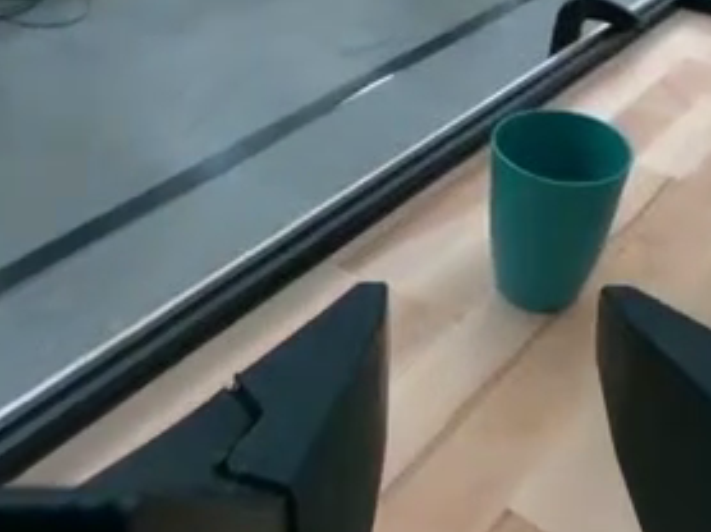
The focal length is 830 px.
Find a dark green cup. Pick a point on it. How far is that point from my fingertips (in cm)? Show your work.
Where the fingertips would meet: at (499, 319), depth ≈ 11.0 cm
Dark green cup: at (558, 149), depth ≈ 48.9 cm
Forward = object depth − fingertip depth = 48.9 − 11.0 = 37.9 cm
Right of the fingertips ≈ 7.0 cm
Down from the fingertips ≈ -3.3 cm
Total distance = √(forward² + right² + down²) = √(37.9² + 7.0² + (-3.3)²) = 38.7 cm
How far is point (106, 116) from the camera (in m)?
2.225
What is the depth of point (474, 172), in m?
0.611
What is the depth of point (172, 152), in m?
2.099
